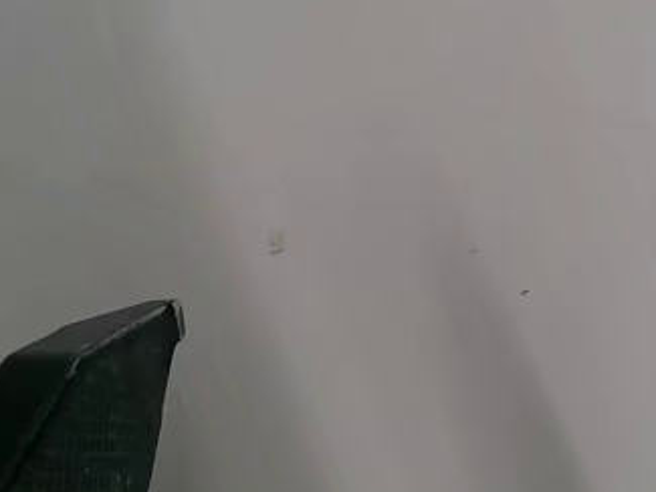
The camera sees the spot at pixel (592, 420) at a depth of 14.6 centimetres.
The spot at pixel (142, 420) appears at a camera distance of 8.9 centimetres.
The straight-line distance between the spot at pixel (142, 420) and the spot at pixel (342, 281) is 7.7 centimetres.
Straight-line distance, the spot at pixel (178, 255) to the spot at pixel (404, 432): 5.8 centimetres.
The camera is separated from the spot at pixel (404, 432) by 14.9 centimetres.
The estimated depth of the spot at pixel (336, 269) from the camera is 16.3 centimetres.
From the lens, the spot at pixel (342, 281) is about 16.2 centimetres away.
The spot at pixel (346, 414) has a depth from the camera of 15.2 centimetres.
